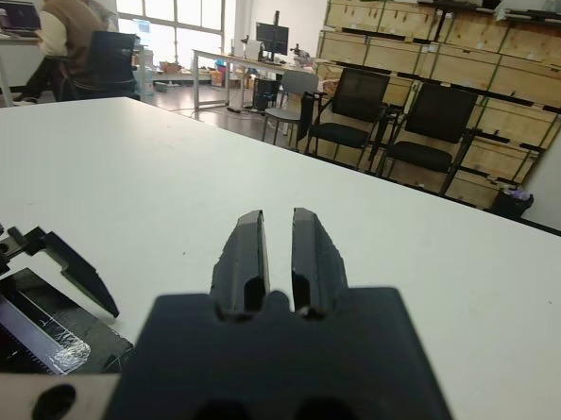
<question>Camera-wise, the spot at x=257, y=192 or the spot at x=321, y=118, which is closer? Use a full sentence.</question>
<answer>In this photo, of the spot at x=257, y=192 and the spot at x=321, y=118, the one closer to the camera is the spot at x=257, y=192.</answer>
<question>i need the depth for the spot at x=399, y=10
Use a full sentence.</question>
<answer>The photo places the spot at x=399, y=10 at a depth of 8.9 ft.</answer>
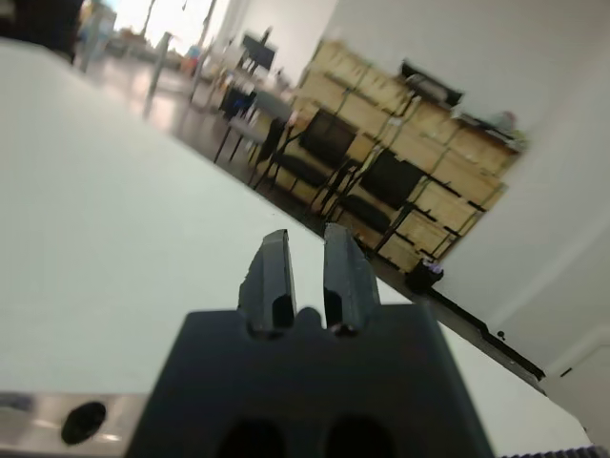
<question>i need the depth for the spot at x=345, y=144
Use a full sentence.</question>
<answer>The photo places the spot at x=345, y=144 at a depth of 9.0 ft.</answer>
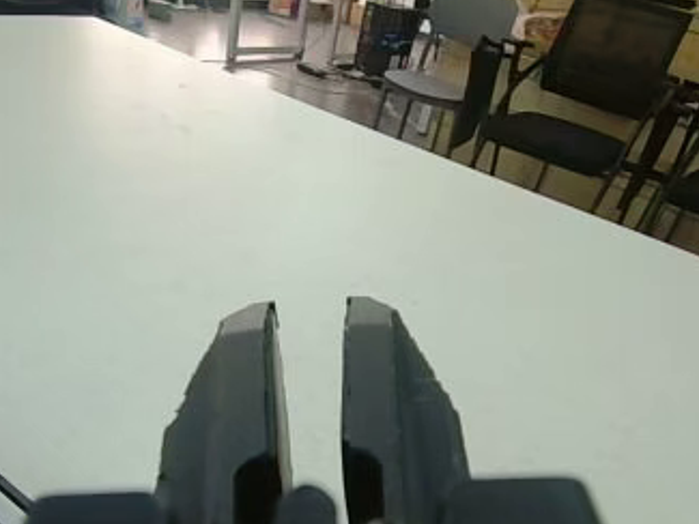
<question>i need the depth for the spot at x=431, y=181
Use a full sentence.</question>
<answer>The photo places the spot at x=431, y=181 at a depth of 2.0 ft.</answer>
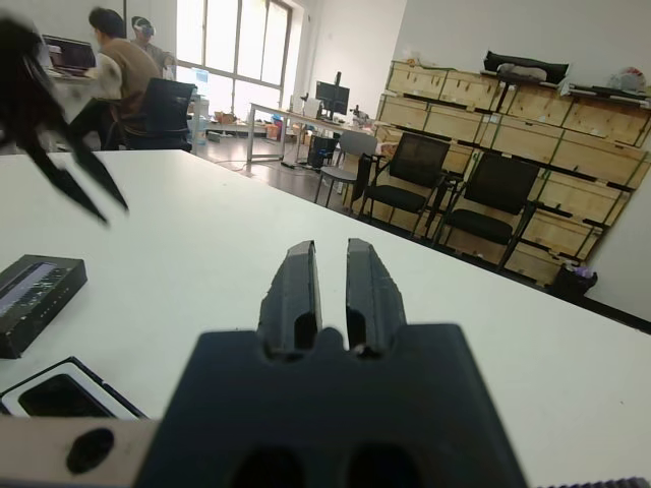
<question>i need the depth for the spot at x=205, y=297
Use a full sentence.</question>
<answer>The photo places the spot at x=205, y=297 at a depth of 1.1 ft.</answer>
